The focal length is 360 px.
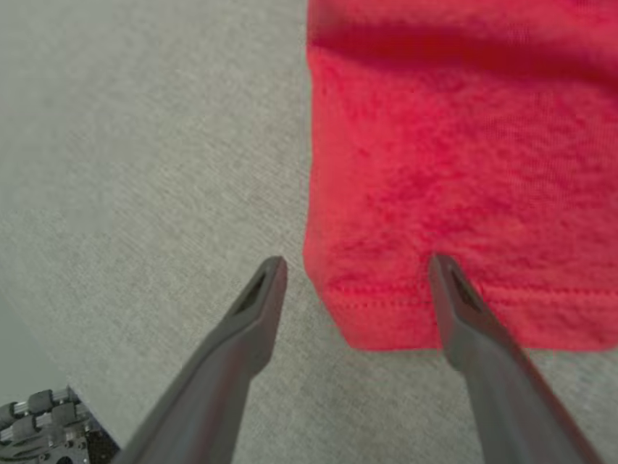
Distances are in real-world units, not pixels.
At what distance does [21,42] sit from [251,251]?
0.289 m

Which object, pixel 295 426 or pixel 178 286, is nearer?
pixel 295 426

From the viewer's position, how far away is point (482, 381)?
6.9 cm

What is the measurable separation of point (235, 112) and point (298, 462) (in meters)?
0.147

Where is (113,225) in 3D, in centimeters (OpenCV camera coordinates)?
(-9.5, -0.3, 18.3)

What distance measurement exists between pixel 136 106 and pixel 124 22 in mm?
77

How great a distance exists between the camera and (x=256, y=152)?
16.0cm

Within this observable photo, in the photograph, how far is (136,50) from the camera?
0.727ft

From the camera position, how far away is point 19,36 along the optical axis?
0.961 ft

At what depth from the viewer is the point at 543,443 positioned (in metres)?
0.055

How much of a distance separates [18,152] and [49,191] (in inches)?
2.09

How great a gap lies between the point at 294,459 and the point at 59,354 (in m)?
0.130

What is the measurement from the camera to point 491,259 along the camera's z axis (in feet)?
0.333

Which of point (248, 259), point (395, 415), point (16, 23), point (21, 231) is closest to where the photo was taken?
point (395, 415)

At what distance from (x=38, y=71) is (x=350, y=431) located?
1.004ft

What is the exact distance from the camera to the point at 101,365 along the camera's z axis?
0.541 ft

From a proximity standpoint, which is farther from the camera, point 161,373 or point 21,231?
point 21,231

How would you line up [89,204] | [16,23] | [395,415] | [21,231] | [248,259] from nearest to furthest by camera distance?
[395,415]
[248,259]
[89,204]
[21,231]
[16,23]

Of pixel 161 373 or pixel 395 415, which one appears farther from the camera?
pixel 161 373

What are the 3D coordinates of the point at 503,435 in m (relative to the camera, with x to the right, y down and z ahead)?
(0.035, 0.036, 0.060)

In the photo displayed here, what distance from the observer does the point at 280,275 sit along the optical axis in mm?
105

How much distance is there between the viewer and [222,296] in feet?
0.478

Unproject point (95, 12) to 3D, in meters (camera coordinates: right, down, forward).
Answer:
(-0.147, -0.151, 0.257)
